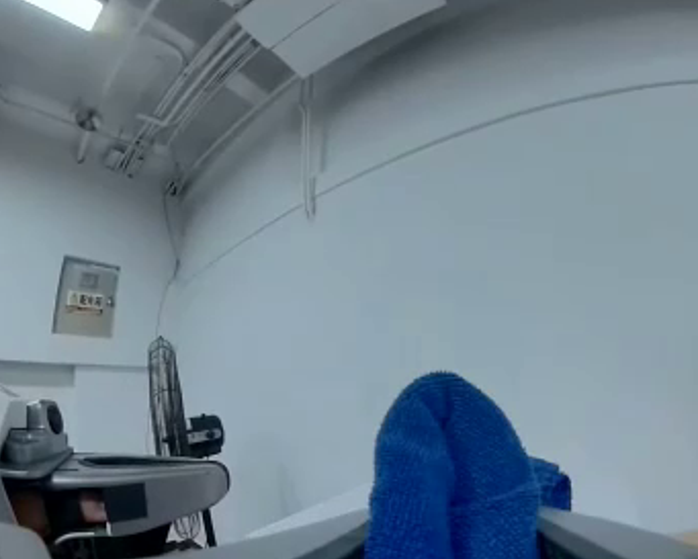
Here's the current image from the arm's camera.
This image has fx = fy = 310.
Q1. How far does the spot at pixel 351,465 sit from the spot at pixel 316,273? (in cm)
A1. Approx. 84.9 cm

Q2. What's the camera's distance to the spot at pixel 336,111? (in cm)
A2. Approx. 183.1 cm

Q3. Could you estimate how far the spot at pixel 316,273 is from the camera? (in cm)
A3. Approx. 148.8 cm

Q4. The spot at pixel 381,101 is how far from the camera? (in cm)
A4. Approx. 159.1 cm

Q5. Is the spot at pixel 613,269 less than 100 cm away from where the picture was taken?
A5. Yes

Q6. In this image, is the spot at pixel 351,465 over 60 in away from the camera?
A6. No

